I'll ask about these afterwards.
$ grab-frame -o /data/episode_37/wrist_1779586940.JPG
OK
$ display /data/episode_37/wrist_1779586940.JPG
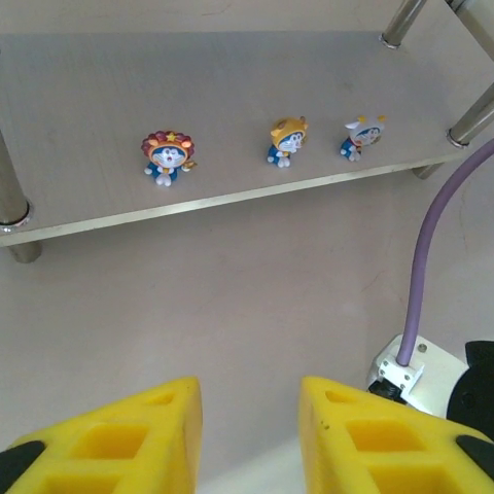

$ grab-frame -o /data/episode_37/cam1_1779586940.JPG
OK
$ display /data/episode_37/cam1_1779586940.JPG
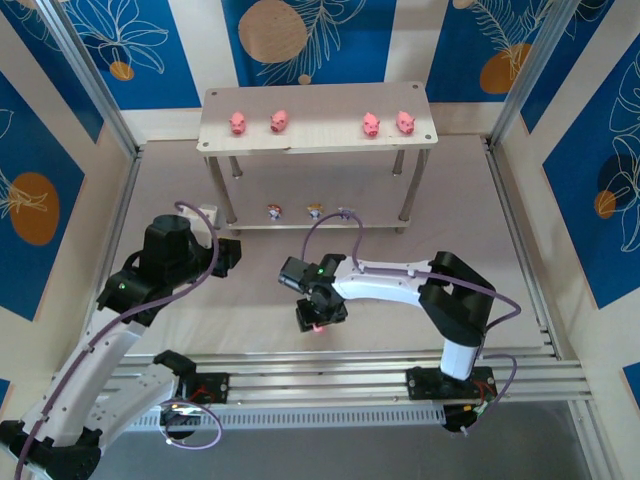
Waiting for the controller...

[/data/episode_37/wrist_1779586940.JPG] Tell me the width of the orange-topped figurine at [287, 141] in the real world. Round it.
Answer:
About 3 cm.
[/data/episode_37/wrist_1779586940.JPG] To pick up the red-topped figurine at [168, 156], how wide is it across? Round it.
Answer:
About 3 cm.
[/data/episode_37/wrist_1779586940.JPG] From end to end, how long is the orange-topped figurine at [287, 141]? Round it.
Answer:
About 4 cm.
